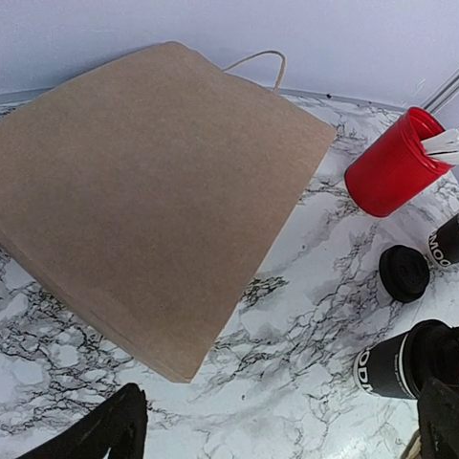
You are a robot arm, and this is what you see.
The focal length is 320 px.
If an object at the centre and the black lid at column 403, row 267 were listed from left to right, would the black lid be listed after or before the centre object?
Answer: after
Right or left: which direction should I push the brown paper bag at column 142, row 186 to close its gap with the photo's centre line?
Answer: right
